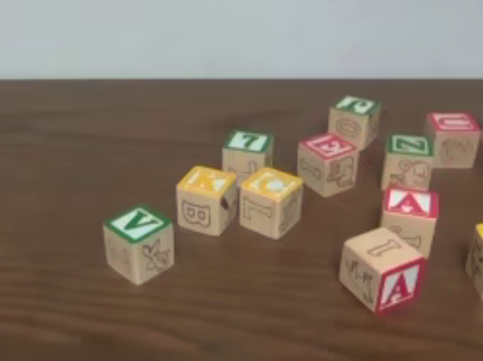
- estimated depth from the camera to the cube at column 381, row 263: 322 millimeters
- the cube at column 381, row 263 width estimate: 45 millimeters
